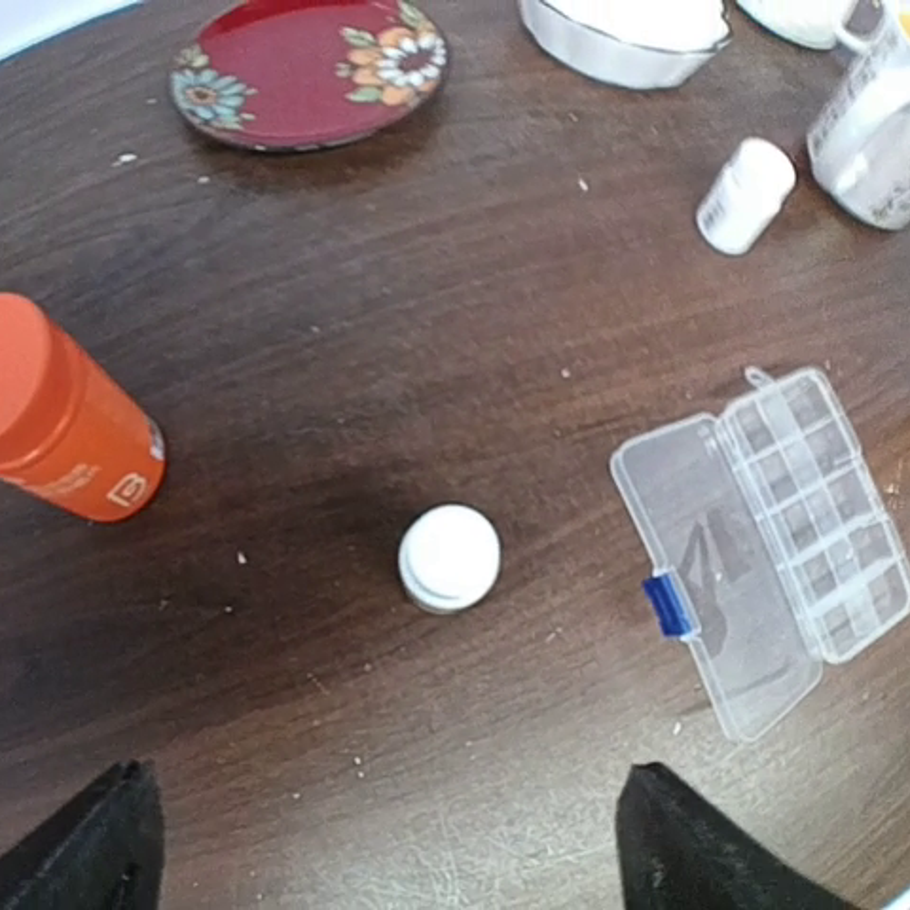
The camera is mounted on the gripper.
[request] Would the flowered mug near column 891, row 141 need a longer hook than the orange bottle near column 8, row 393 to pull it in to the camera?
[reply] yes
[request] If the flowered mug were pushed directly away from the centre of the photo, which way would it move in the image, right or left?
[reply] right
[request] Two claims: the orange bottle near column 8, row 393 is to the left of the flowered mug, or the orange bottle near column 8, row 393 is to the right of the flowered mug, from the camera's view. Which direction appears in the true claim: left or right?
[reply] left
[request] Suppose the frame were flipped horizontally; would the orange bottle near column 8, row 393 then be rightward of the small white bottle near column 757, row 179?
[reply] yes
